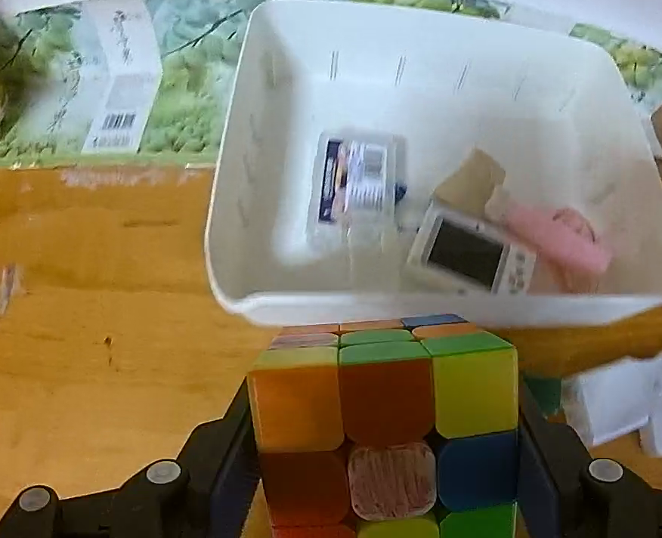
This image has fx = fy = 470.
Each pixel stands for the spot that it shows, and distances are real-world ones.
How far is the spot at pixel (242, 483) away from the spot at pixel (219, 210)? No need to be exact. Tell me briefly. Around 201 millimetres.
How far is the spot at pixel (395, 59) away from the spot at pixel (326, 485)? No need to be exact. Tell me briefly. Around 371 millimetres.
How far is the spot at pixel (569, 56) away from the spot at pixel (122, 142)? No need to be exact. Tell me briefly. Around 408 millimetres.
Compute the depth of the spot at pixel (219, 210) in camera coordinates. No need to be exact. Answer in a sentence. Its depth is about 268 millimetres.
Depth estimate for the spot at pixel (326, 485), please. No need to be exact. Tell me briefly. About 90 millimetres from the camera.
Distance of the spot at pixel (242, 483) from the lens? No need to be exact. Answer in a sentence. I'd estimate 88 millimetres.
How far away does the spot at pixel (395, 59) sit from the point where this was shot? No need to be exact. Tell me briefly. About 376 millimetres.
